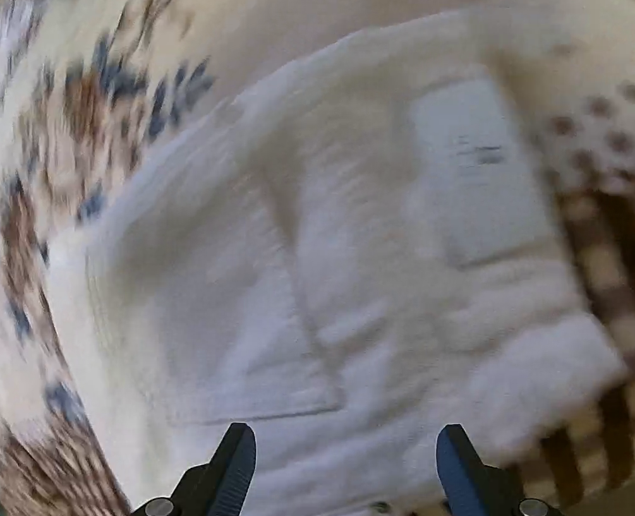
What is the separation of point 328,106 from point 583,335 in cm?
17.0

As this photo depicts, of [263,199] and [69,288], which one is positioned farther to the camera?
[69,288]

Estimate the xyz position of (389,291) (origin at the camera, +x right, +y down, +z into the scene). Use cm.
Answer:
(3.3, 1.5, 17.5)

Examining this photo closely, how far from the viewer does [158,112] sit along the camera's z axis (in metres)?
0.285

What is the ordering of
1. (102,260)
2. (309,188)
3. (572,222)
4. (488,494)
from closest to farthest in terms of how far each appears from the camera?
(488,494) → (572,222) → (309,188) → (102,260)

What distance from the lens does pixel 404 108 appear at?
0.188 m

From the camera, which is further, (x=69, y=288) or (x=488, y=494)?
(x=69, y=288)

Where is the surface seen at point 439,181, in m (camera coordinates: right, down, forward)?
(0.056, -0.037, 0.175)

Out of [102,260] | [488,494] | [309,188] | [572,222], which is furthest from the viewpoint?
[102,260]

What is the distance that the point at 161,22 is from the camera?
30.6 cm

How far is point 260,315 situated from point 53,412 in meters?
0.374

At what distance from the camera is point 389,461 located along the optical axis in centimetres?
16.4

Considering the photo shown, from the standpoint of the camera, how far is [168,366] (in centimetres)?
24.4

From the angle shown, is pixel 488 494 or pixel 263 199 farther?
pixel 263 199

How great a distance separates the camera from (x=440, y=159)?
0.579 ft

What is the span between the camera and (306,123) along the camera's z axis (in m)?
0.204

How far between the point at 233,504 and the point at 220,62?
10.79 inches

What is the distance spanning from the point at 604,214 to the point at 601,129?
0.042 metres

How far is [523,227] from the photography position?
15.4cm

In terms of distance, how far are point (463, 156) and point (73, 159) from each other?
391mm

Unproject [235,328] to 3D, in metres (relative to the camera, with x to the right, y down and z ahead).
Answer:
(-0.046, 0.038, 0.213)

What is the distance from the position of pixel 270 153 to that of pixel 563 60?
16.1cm

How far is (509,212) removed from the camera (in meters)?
0.158
